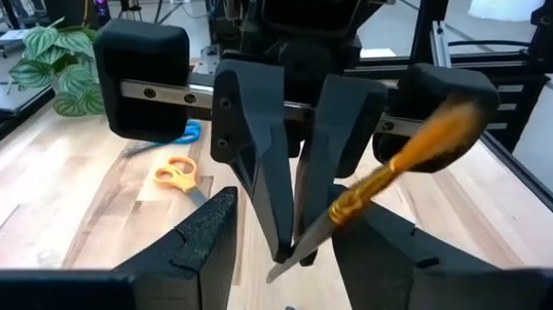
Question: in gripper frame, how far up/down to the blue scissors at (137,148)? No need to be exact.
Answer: down by 0.12 m

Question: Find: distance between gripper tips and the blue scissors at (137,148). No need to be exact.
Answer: 0.42 m

